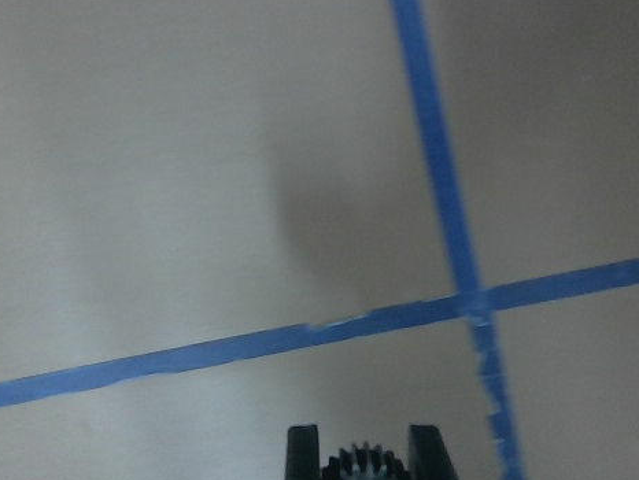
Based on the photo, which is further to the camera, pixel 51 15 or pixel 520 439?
pixel 520 439

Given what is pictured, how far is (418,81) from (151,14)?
9.6cm

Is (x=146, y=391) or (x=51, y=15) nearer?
(x=51, y=15)

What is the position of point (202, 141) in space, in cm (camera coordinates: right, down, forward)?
(-4.2, -3.5, 22.8)

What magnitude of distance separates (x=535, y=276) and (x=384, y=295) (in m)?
0.057

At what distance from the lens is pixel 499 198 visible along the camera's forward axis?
0.232 m

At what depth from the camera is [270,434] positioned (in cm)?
25.1

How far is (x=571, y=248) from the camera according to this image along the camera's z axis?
0.776 feet

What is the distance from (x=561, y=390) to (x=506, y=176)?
0.087m

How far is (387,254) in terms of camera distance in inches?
9.31

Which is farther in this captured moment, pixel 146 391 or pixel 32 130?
pixel 146 391

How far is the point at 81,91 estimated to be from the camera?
0.734 ft

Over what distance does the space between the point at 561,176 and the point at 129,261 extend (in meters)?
0.161

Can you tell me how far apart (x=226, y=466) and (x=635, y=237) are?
18.0cm

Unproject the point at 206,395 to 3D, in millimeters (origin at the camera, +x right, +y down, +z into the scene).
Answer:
(-44, 61, 248)

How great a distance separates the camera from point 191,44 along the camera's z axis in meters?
0.221

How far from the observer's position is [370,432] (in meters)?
0.251

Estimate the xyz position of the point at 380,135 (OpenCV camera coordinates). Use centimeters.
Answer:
(2.2, -3.8, 22.7)

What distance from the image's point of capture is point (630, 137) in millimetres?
228

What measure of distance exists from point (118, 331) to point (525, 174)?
16.3 centimetres

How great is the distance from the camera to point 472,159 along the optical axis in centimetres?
22.9
